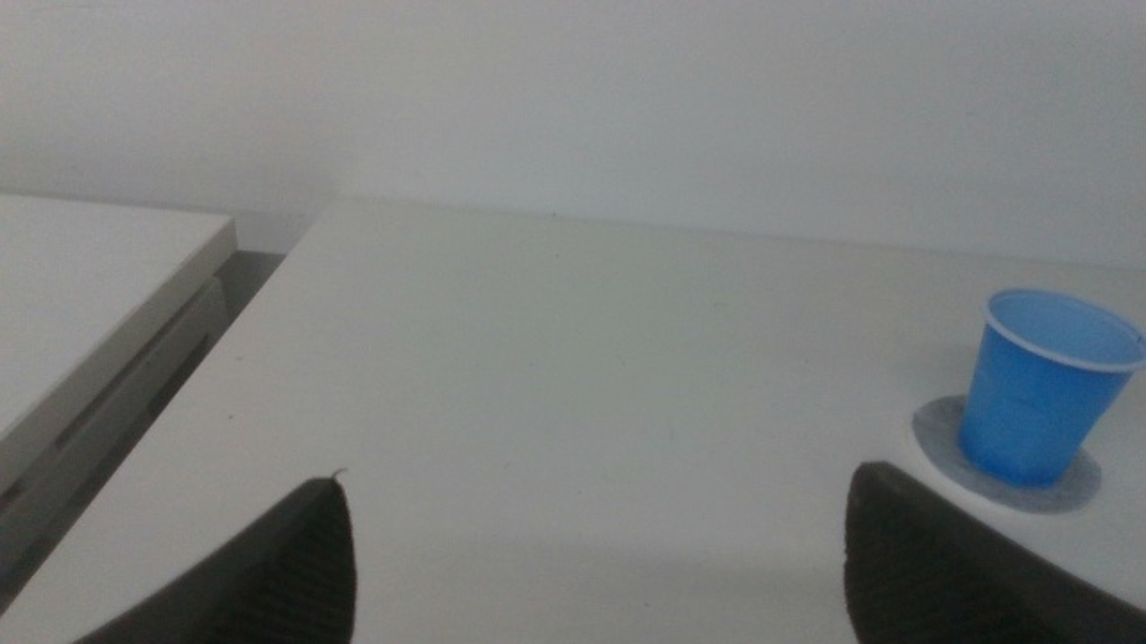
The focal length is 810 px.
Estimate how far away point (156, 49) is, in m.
0.583
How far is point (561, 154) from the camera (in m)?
0.607
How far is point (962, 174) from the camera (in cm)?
59.7
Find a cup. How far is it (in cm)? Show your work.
Position in the image: (1035, 401)
Endpoints: (1034, 486), (1073, 297)
Size in pixels = √((1073 - 1034)² + (486 - 297)²) = 193 px
True size ≈ 9.2 cm
Depth = focal length × true size / size in pixels = 810 × 9.2 / 193 = 38.6 cm
